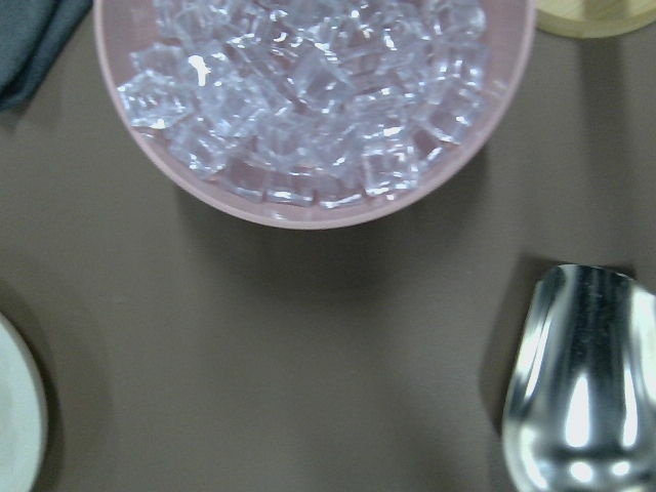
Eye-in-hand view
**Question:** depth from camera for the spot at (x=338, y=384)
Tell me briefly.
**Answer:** Somewhere near 316 mm.

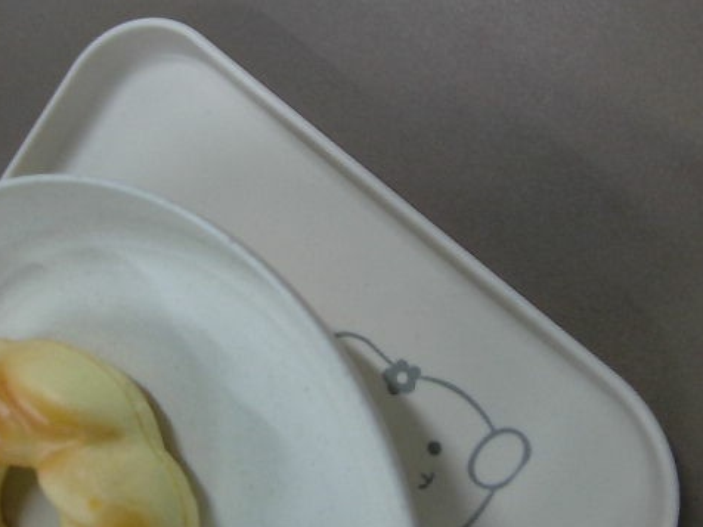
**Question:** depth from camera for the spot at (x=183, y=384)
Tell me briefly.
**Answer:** Somewhere near 197 mm.

